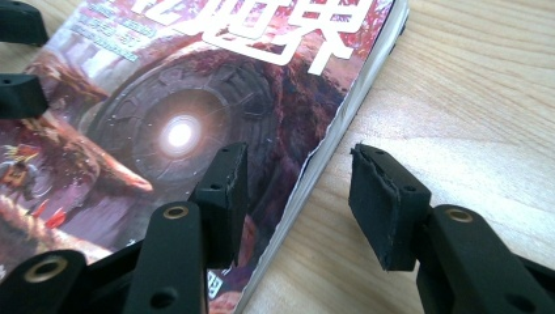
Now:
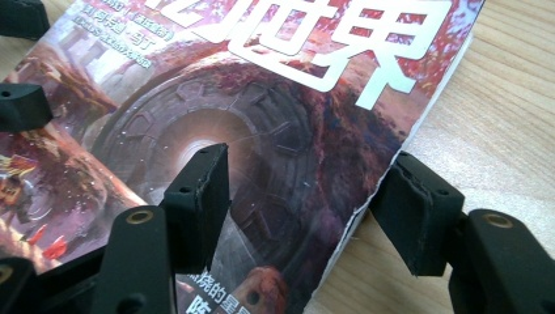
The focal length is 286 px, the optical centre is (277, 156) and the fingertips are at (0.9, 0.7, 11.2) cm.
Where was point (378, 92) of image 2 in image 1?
[325, 60]
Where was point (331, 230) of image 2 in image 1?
[291, 174]
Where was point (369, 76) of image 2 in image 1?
[318, 49]
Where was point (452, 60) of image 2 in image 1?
[380, 30]
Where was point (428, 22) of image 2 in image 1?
[362, 4]
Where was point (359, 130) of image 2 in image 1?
[311, 91]
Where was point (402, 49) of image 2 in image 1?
[343, 25]
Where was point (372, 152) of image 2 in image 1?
[321, 107]
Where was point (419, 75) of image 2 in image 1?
[356, 44]
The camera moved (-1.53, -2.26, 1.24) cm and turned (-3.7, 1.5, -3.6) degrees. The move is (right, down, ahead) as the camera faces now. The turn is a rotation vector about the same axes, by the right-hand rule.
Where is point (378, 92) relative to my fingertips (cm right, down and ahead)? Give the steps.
Same point in image 1: (325, 60)
Lens distortion: small
With the camera's turn undone = (325, 60) rotated by (3.7, -1.5, 3.6) degrees = (325, 43)
Shift in x = 325 - 378 = -53 px
Pixels from centre = 325 - 277 = 48 px
Depth = (focal length * move right - pixels from centre * move ahead) / shift = (286 * (-1.53) - 48 * 1.24) / (-53) = (-437.58 - 59.52) / (-53) = -497.1 / (-53) = 9.4 cm
Right of the camera = (x - centre x) * depth / focal length = (378 - 277) * 9.4 / 286 = 3.3 cm
Down from the camera = (y - centre y) * depth / focal length = (92 - 156) * 9.4 / 286 = -2.1 cm
Offset = (right, down, depth) - fingertips = (3.3, -2.1, 9.4) - (0.9, 0.7, 11.2) = (2.4, -2.8, -1.8) cm
If I closed now, would that point be between the fingertips? no
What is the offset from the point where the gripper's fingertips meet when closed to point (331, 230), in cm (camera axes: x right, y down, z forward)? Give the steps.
Same point in image 1: (291, 174)
Lens distortion: small
With the camera's turn undone = (291, 174) rotated by (3.7, -1.5, 3.6) degrees = (283, 156)
Shift in y = 156 - 230 = -74 px
Pixels from centre = 156 - 156 = 0 px
Depth = (focal length * move down - pixels from centre * move ahead) / shift = (286 * (-2.26) - 0 * 1.24) / (-74) = (-646.36 - 0) / (-74) = -646.36 / (-74) = 8.7 cm
Right of the camera = (x - centre x) * depth / focal length = (331 - 277) * 8.7 / 286 = 1.6 cm
Down from the camera = (y - centre y) * depth / focal length = (230 - 156) * 8.7 / 286 = 2.3 cm
Offset = (right, down, depth) - fingertips = (1.6, 2.3, 8.7) - (0.9, 0.7, 11.2) = (0.7, 1.6, -2.5) cm
If I closed now, would that point be between the fingertips? maybe
